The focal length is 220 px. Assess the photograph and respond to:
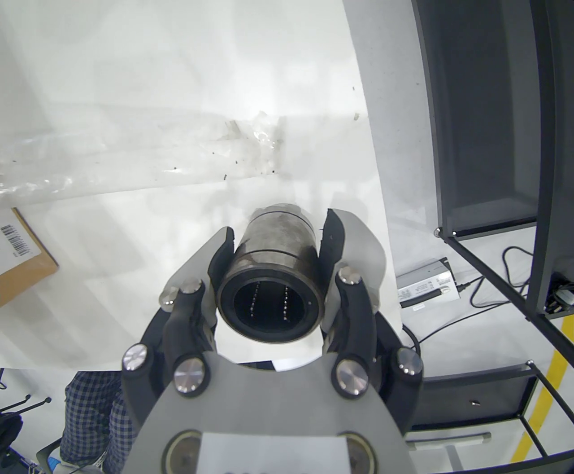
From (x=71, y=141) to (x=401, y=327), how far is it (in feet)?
1.076

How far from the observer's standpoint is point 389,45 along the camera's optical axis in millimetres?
563

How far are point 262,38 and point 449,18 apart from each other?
72.1cm

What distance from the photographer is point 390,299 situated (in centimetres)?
18.1

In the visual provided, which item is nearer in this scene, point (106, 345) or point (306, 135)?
point (306, 135)

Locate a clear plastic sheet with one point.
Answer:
(134, 148)

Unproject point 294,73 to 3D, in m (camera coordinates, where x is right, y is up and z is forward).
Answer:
(0.010, 0.093, 0.123)

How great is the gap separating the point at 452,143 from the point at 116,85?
792mm

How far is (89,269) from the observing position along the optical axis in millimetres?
221

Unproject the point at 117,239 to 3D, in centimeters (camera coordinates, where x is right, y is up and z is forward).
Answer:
(-15.1, -0.9, 19.8)

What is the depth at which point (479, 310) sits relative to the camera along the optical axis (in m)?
0.801

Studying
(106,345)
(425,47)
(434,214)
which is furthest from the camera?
(434,214)

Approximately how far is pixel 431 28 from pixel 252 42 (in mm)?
698

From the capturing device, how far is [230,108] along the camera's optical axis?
0.448 feet

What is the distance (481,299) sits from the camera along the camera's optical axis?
0.782 meters

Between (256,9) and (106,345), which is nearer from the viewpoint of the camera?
(256,9)

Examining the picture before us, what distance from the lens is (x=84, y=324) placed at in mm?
266

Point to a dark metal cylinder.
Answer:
(270, 286)

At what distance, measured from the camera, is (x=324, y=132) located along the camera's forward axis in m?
0.135
